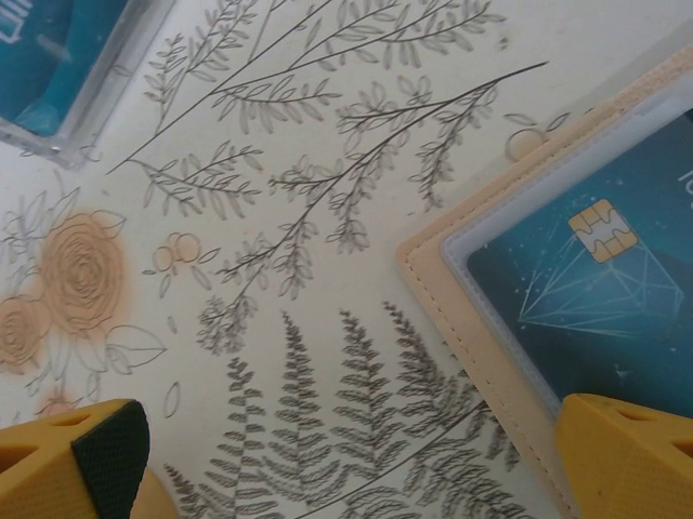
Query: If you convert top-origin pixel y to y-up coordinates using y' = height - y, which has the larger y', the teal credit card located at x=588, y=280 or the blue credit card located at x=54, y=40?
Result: the blue credit card
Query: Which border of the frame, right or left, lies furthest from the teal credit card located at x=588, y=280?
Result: left
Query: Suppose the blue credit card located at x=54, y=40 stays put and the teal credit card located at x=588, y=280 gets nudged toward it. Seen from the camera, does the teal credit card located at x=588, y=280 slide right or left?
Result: left
